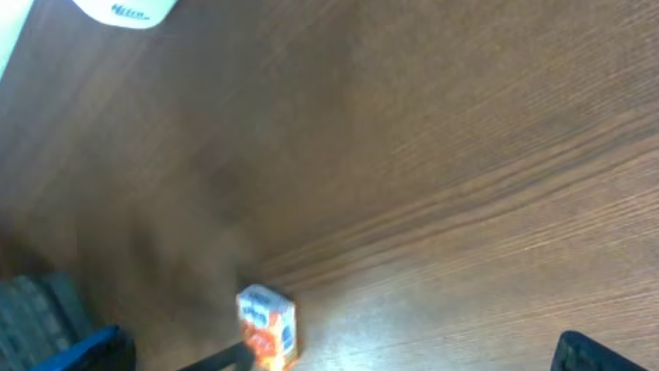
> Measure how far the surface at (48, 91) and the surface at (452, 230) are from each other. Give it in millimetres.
Roughly 521 millimeters
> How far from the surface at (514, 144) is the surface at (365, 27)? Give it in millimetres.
Roughly 124 millimeters
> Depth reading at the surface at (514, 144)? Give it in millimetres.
Roughly 272 millimeters
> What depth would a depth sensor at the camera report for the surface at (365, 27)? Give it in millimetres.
Roughly 305 millimeters
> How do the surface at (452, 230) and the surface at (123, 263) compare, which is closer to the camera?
The surface at (452, 230)
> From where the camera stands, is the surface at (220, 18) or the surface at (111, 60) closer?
The surface at (220, 18)
